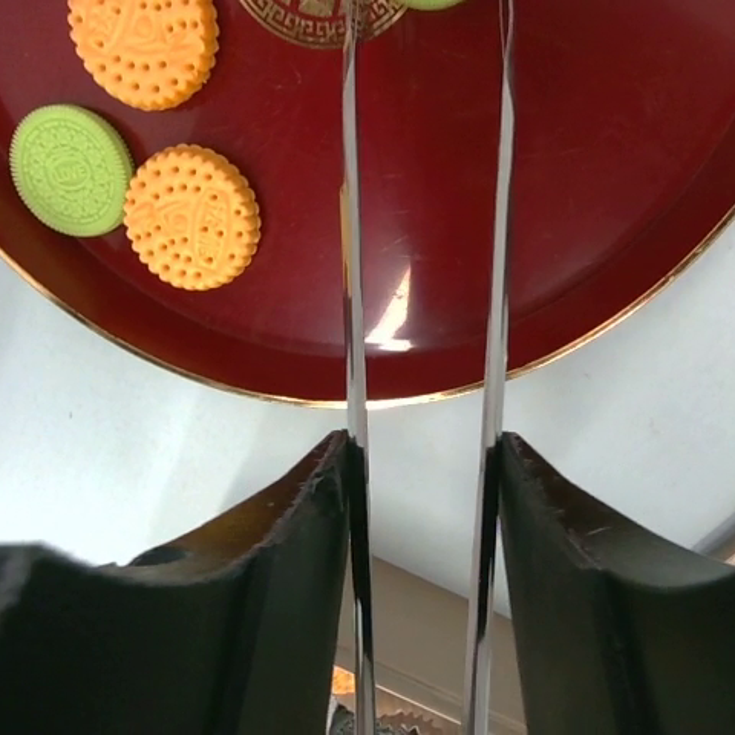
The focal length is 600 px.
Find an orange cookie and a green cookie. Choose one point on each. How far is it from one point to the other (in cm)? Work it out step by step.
Orange cookie: at (144, 49), depth ≈ 18.7 cm
Green cookie: at (71, 160), depth ≈ 20.5 cm
Difference in the image plane ≈ 4.4 cm
Depth difference = 20.5 − 18.7 = 1.8 cm
Distance = √(difference in the image plane² + depth difference²) = √(4.4² + 1.8²) = 4.8 cm
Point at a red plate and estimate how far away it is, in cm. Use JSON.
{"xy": [659, 106], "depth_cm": 18.6}
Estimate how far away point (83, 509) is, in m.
0.270
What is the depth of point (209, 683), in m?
0.050
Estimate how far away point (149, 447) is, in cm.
25.5
